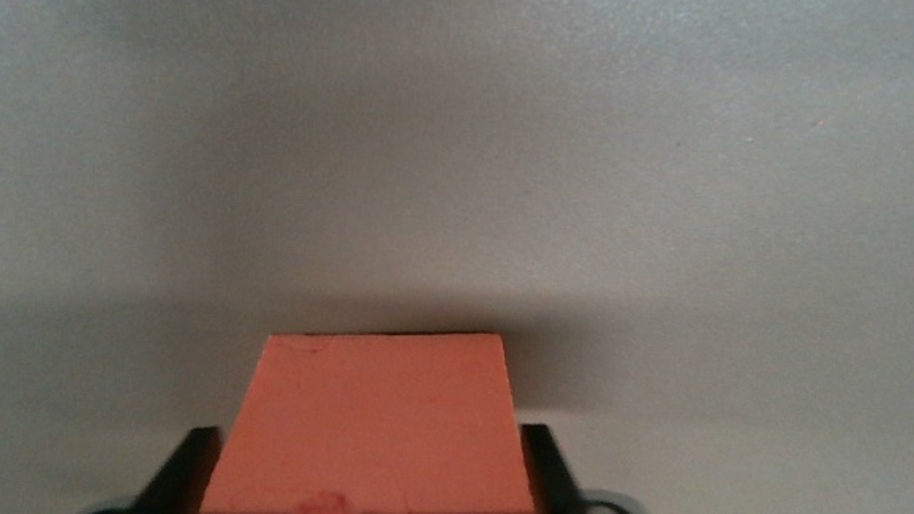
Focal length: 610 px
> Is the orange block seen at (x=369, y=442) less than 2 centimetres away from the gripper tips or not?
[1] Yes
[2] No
2
